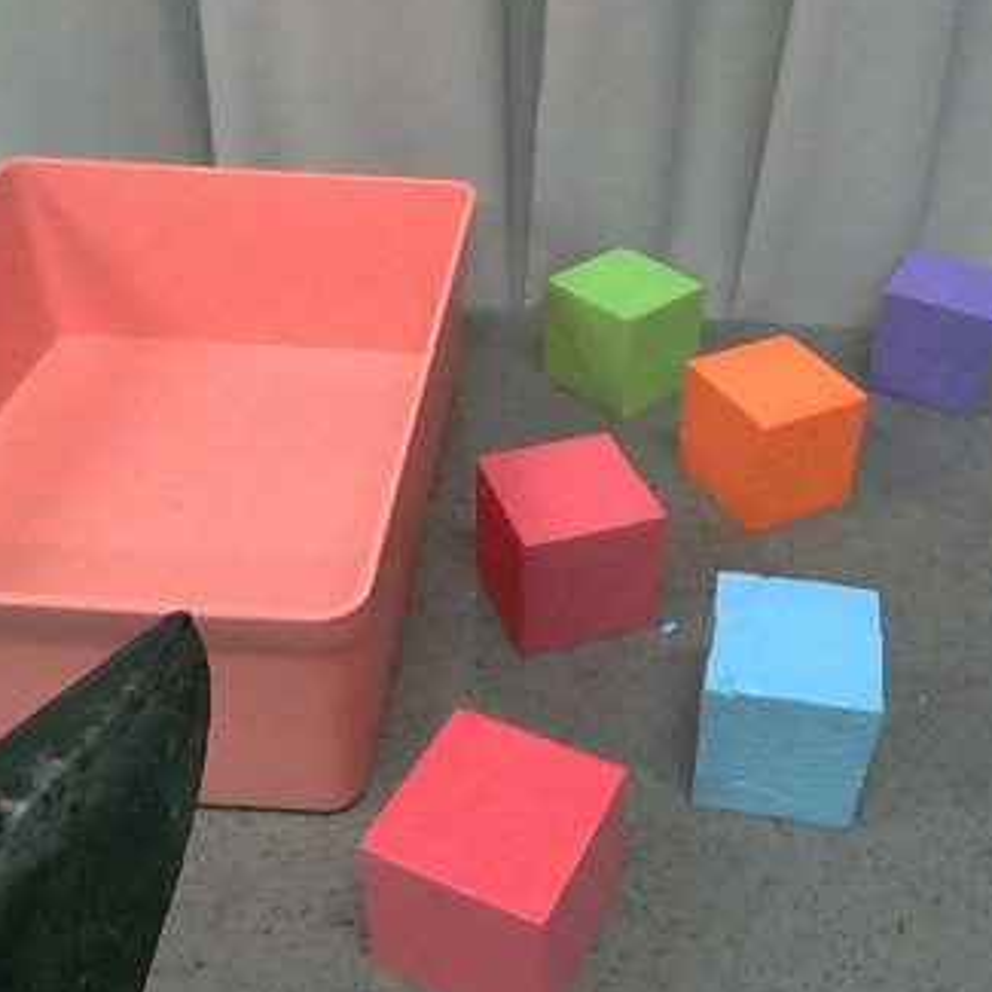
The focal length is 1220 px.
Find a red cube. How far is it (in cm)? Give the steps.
Position in the image: (569, 514)
Endpoints: (552, 444), (591, 639)
Span in the image = √((591 − 552)² + (639 − 444)²) = 199 px
True span ≈ 8.1 cm
Distance from the camera = focal length × true span / span in the image = 1220 × 8.1 / 199 = 49.7 cm
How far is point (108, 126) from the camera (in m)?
0.706
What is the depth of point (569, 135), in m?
0.691
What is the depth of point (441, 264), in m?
0.661
